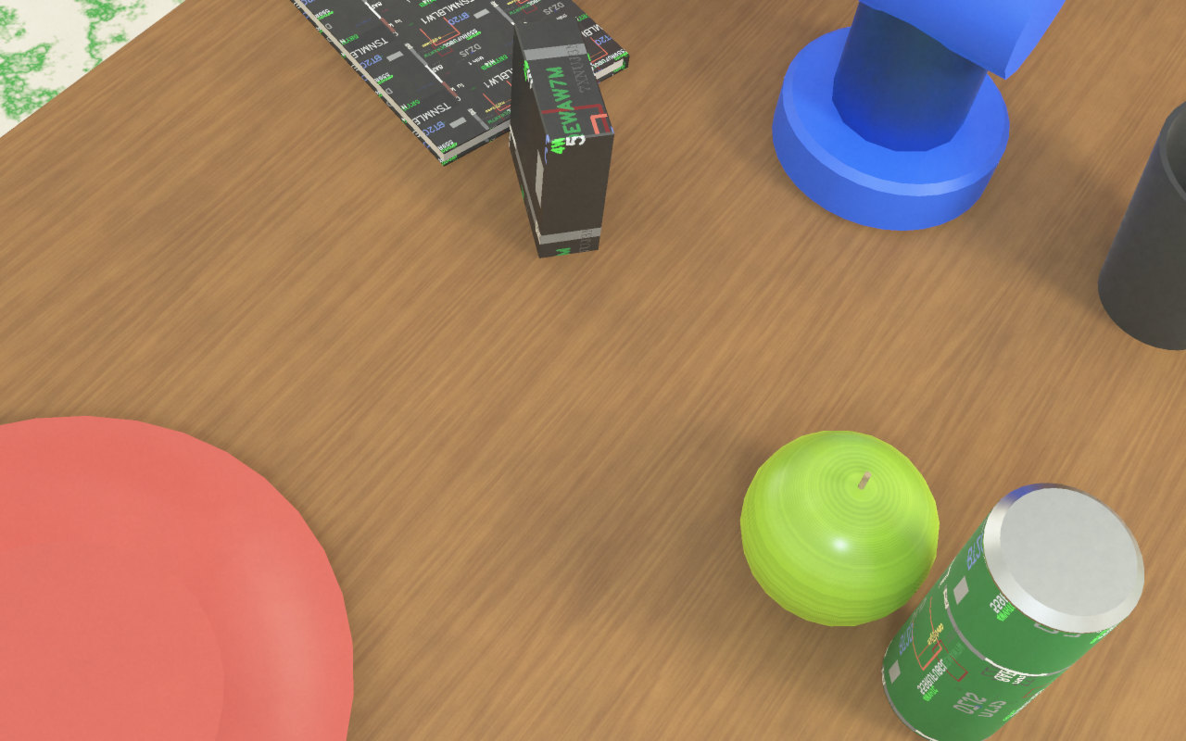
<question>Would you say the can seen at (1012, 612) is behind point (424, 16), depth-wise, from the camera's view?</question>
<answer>nope</answer>
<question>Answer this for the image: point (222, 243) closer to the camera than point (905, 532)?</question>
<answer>nope</answer>
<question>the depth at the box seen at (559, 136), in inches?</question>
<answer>approximately 22.5 in</answer>
